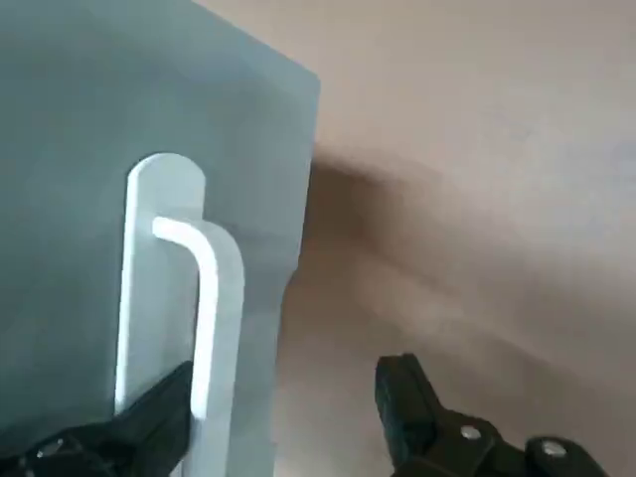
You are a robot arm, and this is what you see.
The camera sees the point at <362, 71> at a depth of 0.354 m.
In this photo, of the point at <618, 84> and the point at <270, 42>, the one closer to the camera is the point at <618, 84>.
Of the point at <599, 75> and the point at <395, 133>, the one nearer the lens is the point at <599, 75>.
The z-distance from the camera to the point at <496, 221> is 0.301 m.
